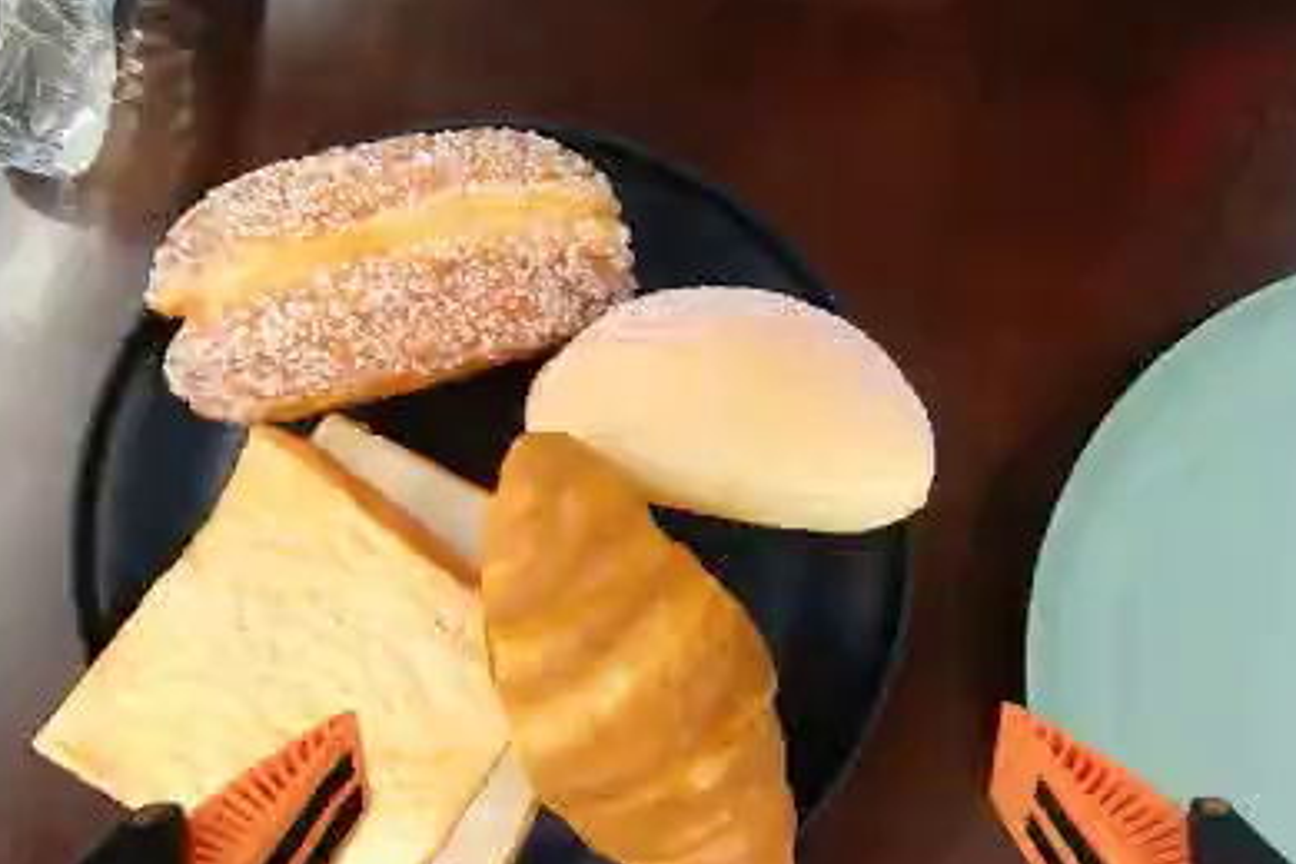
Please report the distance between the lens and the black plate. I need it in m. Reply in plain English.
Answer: The camera is 0.250 m from the black plate.
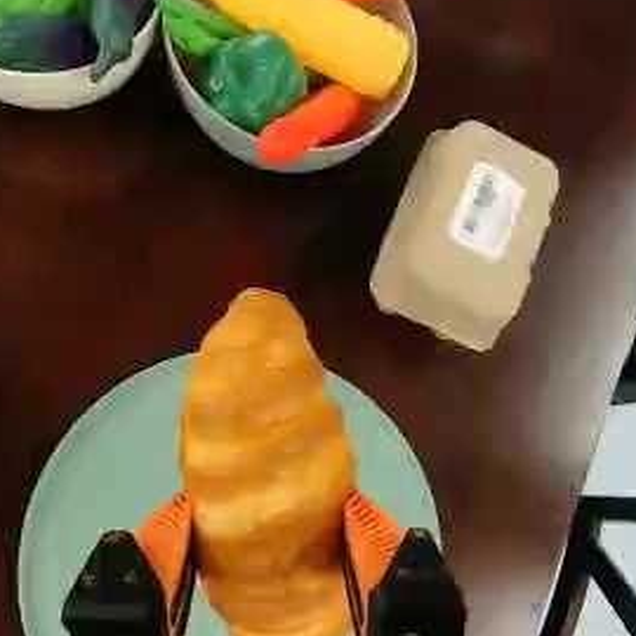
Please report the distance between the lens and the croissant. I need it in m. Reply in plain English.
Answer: The camera is 0.167 m from the croissant.
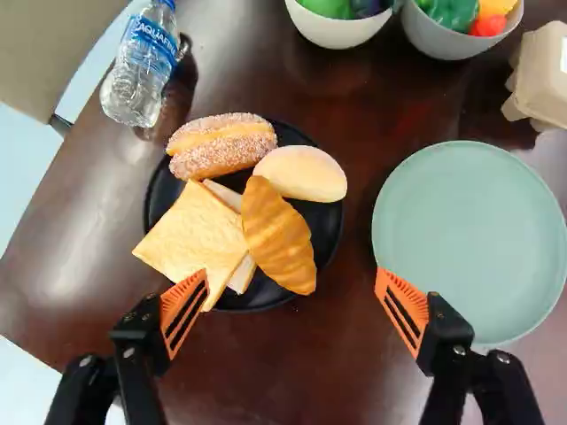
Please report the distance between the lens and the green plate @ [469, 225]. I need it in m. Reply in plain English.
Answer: The camera is 0.276 m from the green plate @ [469, 225].
